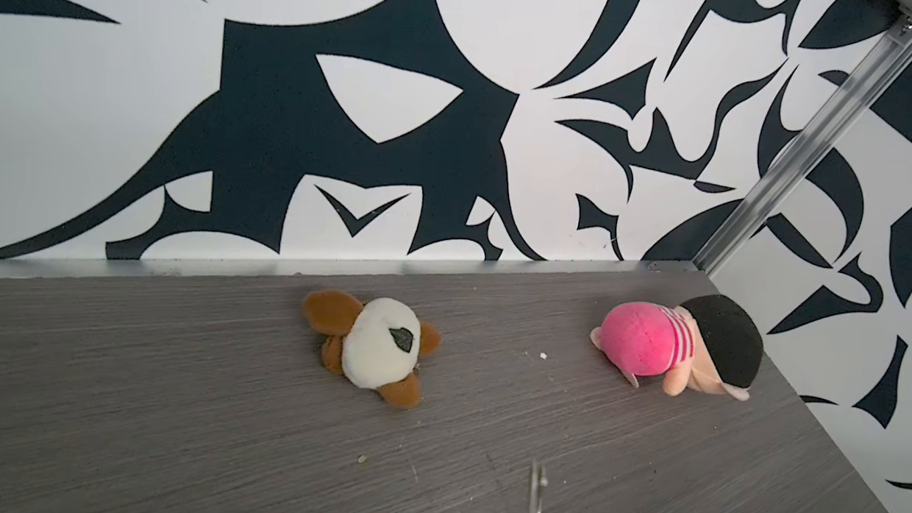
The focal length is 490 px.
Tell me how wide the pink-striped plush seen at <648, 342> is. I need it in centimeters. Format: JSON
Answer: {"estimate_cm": 9.6}
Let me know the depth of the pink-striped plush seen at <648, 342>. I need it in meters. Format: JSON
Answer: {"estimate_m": 0.501}
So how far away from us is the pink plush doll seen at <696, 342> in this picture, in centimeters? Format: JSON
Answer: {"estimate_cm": 53.1}
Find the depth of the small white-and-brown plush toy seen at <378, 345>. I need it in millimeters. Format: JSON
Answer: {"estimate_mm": 377}
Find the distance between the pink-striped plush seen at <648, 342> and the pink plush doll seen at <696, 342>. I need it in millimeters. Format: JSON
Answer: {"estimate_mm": 67}
